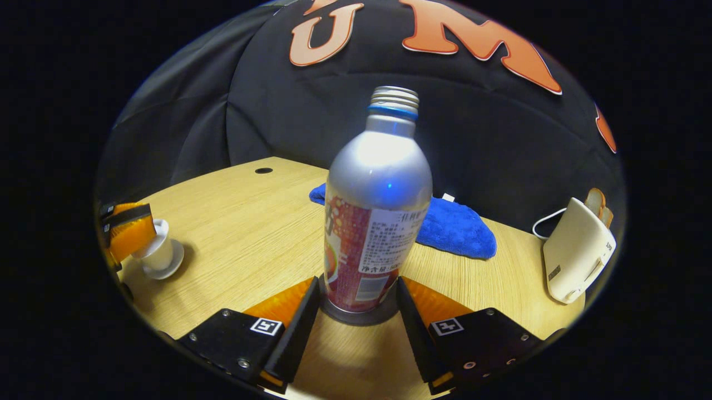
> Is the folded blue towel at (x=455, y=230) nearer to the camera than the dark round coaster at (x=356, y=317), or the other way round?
the dark round coaster
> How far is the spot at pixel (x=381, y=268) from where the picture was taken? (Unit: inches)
approximately 3.7 in
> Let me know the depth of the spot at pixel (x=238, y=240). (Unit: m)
approximately 0.195 m
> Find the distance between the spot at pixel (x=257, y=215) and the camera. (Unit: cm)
approximately 25.1 cm
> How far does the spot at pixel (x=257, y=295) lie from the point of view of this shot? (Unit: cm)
approximately 13.0 cm
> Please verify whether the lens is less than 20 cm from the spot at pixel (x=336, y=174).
yes
